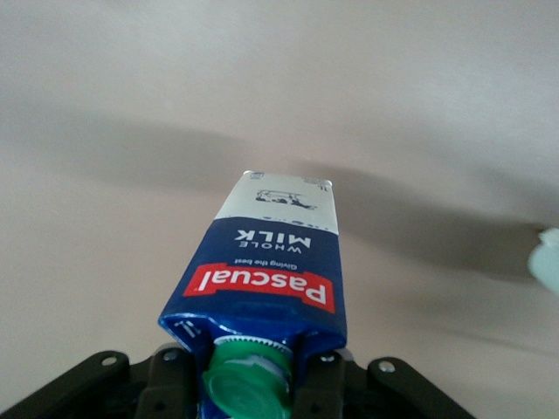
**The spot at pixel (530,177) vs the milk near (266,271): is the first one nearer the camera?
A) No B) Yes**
A)

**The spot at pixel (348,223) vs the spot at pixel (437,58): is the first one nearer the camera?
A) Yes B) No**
B)

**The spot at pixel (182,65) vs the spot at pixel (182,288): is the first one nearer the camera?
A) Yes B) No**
B)

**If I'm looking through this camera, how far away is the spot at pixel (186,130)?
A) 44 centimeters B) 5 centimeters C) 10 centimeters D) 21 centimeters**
A)

